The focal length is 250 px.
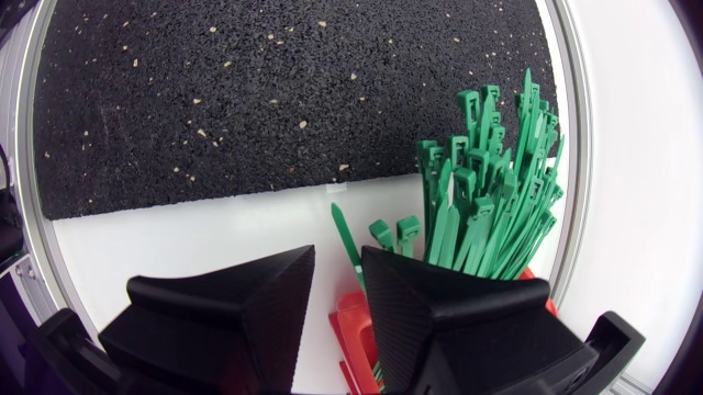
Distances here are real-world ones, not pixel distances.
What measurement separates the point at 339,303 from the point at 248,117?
150 millimetres

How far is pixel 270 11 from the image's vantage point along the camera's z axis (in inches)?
5.17

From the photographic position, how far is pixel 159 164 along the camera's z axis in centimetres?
12.9

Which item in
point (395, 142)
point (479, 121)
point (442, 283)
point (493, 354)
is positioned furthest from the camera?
point (395, 142)

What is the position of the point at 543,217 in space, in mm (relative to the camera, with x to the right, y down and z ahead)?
(128, 21, 119)

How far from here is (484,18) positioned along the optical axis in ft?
0.578

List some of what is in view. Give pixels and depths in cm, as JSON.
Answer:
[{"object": "red box", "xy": [354, 331], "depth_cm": 11.7}]

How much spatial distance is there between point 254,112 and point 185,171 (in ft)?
0.191

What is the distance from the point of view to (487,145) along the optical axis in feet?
0.295

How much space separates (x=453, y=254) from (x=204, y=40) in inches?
7.42

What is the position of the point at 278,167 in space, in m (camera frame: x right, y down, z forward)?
(-0.039, -0.011, 0.152)

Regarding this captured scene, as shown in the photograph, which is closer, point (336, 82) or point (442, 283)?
point (442, 283)

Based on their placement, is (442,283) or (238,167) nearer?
(442,283)

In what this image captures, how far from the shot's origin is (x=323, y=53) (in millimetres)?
146

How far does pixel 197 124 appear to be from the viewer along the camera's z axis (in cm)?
13.3

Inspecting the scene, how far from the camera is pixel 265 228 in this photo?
0.165m

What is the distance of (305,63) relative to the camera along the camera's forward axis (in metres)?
0.145

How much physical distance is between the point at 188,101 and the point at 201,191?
5.8cm
